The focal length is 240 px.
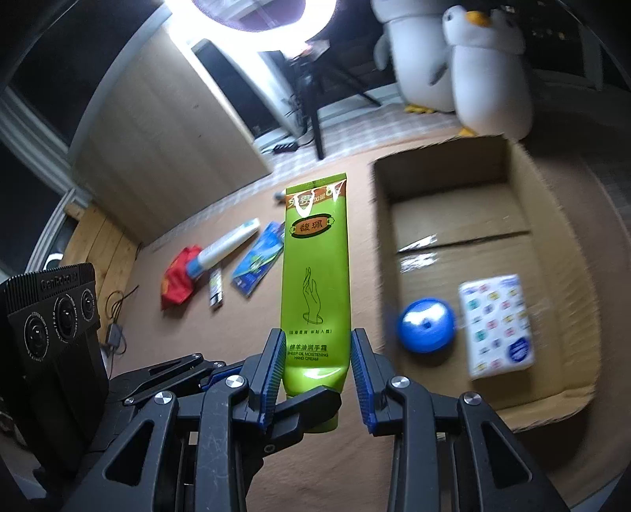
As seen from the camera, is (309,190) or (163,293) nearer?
(309,190)

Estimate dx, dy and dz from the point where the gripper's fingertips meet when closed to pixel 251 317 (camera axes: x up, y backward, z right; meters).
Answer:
(-0.023, -0.182, -0.088)

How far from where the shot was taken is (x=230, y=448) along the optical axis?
0.159 ft

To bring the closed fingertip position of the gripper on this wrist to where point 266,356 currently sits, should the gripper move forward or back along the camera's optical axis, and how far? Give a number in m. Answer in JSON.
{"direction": "back", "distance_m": 0.033}

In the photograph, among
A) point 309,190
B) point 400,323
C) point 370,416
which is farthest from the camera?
point 400,323

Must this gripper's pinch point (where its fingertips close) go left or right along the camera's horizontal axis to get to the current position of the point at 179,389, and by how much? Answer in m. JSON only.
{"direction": "left", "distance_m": 0.078}

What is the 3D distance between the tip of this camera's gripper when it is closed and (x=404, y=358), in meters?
0.109

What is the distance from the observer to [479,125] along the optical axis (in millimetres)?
225

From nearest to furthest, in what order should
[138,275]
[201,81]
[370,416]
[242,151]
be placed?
1. [370,416]
2. [201,81]
3. [242,151]
4. [138,275]

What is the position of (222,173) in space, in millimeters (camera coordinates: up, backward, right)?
(215, -465, -205)

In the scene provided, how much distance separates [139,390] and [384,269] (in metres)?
0.197

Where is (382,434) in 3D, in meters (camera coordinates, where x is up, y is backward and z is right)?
(-0.053, -0.065, 0.021)

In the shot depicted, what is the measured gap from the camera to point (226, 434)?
5.3 centimetres

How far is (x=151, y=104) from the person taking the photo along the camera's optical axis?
0.320 m

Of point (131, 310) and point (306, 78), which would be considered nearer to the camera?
point (306, 78)

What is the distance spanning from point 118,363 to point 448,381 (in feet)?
2.469

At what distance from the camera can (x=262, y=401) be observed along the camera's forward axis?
72 mm

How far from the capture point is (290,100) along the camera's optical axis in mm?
390

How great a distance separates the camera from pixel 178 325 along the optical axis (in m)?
0.390

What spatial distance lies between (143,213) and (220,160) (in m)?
0.346

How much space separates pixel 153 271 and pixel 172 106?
42.6cm

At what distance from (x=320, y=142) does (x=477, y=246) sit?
0.313 metres

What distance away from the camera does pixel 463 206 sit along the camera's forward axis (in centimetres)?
22.7

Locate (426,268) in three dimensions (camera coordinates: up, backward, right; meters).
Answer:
(0.005, -0.224, 0.108)

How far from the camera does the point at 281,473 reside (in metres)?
0.195
